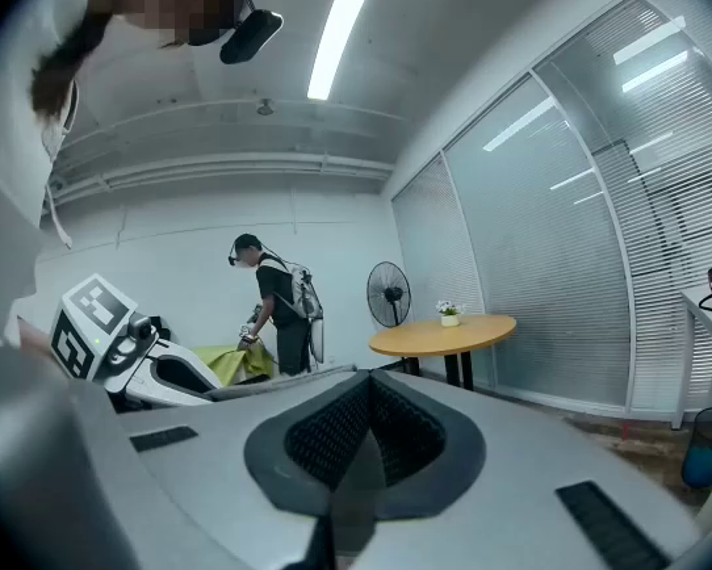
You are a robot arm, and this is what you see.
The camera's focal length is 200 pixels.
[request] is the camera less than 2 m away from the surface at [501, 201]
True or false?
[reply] true
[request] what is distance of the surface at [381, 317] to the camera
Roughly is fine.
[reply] The depth at the surface at [381, 317] is 2.3 m.
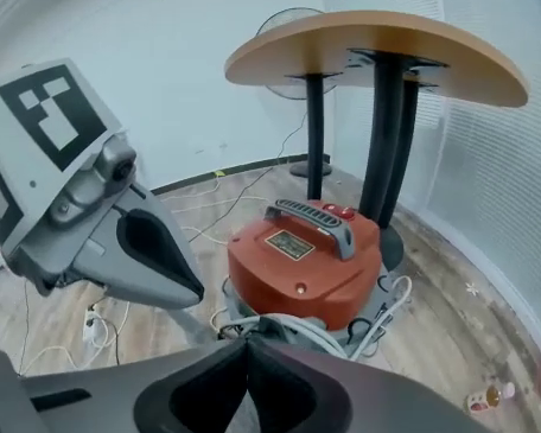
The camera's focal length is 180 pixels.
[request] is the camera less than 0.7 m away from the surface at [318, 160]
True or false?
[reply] false
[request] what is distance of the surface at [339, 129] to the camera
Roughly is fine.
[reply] The depth at the surface at [339, 129] is 1.7 m.
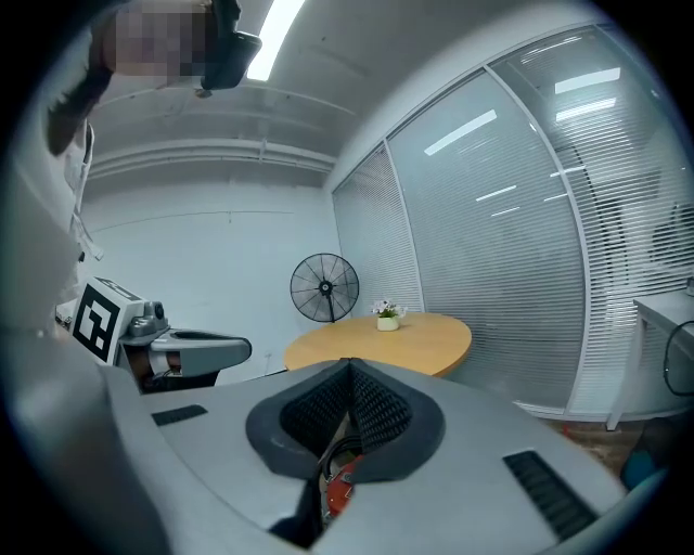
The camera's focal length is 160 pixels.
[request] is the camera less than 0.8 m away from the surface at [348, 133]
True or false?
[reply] false
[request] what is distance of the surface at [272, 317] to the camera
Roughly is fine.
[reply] The depth at the surface at [272, 317] is 1.8 m.
